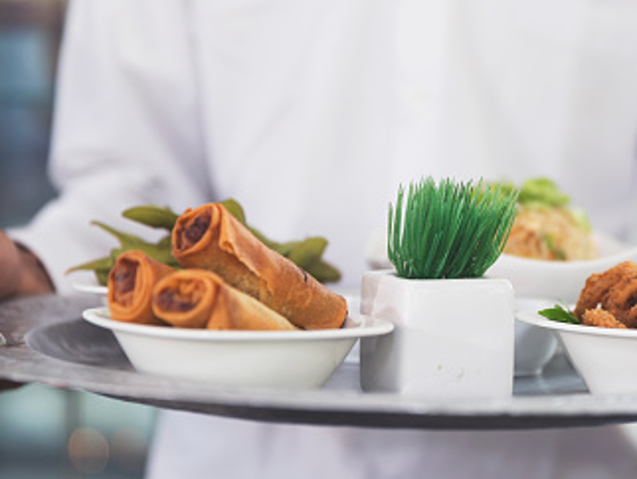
> How far apart, point to point, are the white square vase at pixel (440, 335) and the spring roll at pixel (254, 268)? Reply in plain English.
Roughly 4in.
> What's the camera's distance to the shallow white dish at pixel (242, 351)? Reply in plain English.
Its depth is about 30in.
> Find the distance between the spring roll at pixel (254, 268) and the camera. Reply in plain English.
It's roughly 32in from the lens.
> distance camera the white square vase
Reply in plain English.
Its depth is about 32in.
